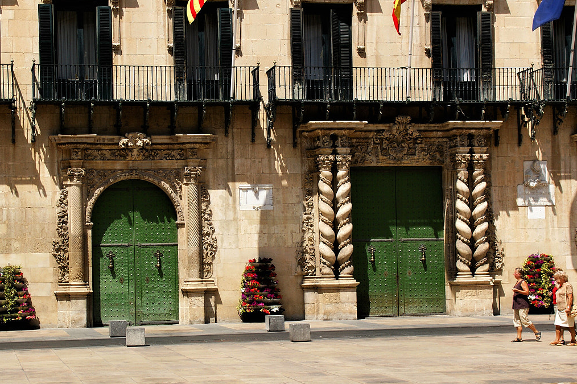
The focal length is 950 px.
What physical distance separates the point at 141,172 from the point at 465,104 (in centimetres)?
959

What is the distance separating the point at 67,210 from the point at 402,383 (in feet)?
46.5

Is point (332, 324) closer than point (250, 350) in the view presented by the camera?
No

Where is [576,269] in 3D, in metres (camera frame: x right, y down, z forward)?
(8.62, 2.32, 28.71)

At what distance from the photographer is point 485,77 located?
93.5ft

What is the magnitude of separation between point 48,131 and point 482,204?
1251cm

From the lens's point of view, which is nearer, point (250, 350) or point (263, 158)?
point (250, 350)

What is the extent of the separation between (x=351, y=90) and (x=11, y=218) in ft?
33.6

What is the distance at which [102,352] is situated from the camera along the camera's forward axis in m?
19.9

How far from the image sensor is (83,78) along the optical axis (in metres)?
26.3

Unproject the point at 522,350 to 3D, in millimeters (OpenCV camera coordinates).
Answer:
(4667, 3166, 19086)

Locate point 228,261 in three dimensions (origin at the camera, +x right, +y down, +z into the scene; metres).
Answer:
(-1.70, 1.96, 26.90)

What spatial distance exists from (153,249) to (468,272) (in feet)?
29.8

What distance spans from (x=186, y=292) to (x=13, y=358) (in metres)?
7.83

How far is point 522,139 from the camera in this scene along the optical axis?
2880cm

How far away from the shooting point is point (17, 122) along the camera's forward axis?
2584cm

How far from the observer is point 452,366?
1651cm

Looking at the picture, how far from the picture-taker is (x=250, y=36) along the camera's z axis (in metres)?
27.4

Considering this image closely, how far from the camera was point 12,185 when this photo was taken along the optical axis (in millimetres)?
25737

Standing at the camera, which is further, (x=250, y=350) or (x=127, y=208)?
(x=127, y=208)

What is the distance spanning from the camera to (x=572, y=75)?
29143 millimetres
